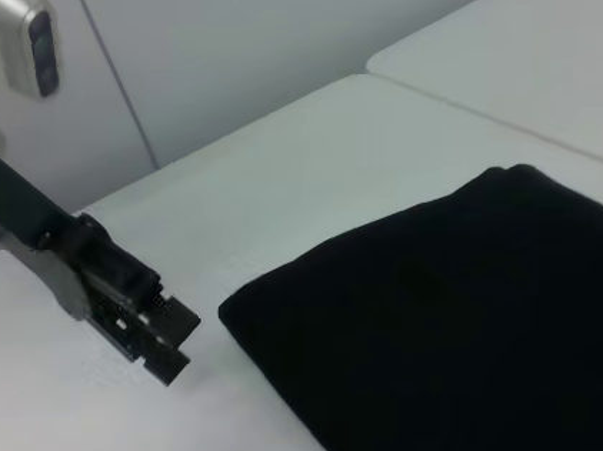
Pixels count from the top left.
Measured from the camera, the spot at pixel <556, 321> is 46.1 centimeters away.
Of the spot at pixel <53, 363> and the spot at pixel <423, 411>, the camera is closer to the spot at pixel <423, 411>.
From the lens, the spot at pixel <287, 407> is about 47.6 centimeters away.
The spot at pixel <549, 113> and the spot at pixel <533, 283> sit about 20.3 centimeters from each other.
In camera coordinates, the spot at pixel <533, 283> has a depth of 49.2 centimeters.
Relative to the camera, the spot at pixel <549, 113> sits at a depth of 64.9 centimeters.
